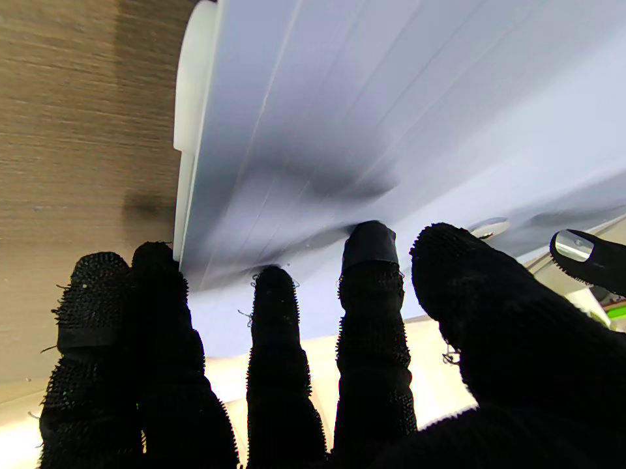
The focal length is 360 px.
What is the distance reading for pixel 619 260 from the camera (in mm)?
163

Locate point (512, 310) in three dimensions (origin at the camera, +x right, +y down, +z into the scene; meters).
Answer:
(0.034, 0.013, 0.065)

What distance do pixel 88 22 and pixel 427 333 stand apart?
2.175ft

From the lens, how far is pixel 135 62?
0.07 meters

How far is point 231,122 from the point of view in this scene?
0.263 ft

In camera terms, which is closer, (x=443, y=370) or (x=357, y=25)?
(x=357, y=25)

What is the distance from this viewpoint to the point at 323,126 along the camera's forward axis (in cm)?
8.8

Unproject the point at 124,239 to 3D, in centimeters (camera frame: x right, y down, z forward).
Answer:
(-7.9, 0.2, 14.1)

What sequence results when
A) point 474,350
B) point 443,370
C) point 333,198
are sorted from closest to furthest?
point 474,350, point 333,198, point 443,370

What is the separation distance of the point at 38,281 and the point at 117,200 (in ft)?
0.26

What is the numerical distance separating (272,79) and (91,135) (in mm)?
52

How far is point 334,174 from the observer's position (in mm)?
104

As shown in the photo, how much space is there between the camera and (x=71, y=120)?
0.08 m

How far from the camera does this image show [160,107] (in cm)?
8.7

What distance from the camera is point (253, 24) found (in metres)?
0.07

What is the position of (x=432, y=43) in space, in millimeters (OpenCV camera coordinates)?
(26, -43, 82)

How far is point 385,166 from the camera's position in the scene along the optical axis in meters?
0.11

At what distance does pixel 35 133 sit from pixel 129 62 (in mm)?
34

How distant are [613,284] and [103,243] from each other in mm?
218

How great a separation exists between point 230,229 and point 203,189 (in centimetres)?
2.1

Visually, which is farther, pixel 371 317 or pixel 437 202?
pixel 437 202

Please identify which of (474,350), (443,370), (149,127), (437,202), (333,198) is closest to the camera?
(474,350)
